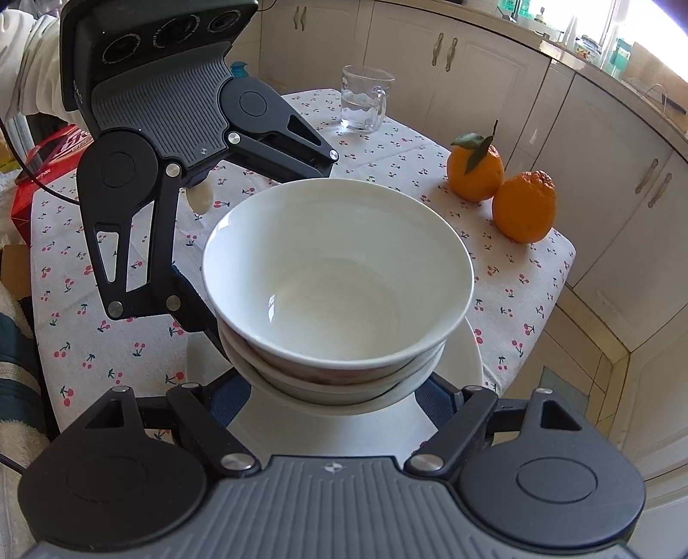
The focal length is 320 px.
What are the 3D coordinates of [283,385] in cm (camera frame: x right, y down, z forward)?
(-1.6, 2.9, 10.0)

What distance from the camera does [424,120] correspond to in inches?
43.64

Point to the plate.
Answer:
(471, 357)

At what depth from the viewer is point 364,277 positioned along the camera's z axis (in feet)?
0.503

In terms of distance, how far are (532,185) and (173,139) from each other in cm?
34.6

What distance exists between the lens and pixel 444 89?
961mm

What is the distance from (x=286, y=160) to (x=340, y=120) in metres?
0.375

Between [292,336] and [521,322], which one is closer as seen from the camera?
[292,336]

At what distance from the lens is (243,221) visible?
0.131 m

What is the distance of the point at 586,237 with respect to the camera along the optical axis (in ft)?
2.723

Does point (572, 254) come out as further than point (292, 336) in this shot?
Yes

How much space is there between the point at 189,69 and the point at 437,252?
161mm

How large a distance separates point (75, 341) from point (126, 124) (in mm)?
188

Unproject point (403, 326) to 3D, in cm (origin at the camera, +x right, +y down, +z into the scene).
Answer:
(3.0, 1.3, 13.4)

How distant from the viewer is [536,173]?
0.291 m

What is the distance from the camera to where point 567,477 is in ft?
0.137

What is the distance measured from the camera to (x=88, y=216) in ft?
0.355

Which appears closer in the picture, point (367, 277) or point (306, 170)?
point (367, 277)
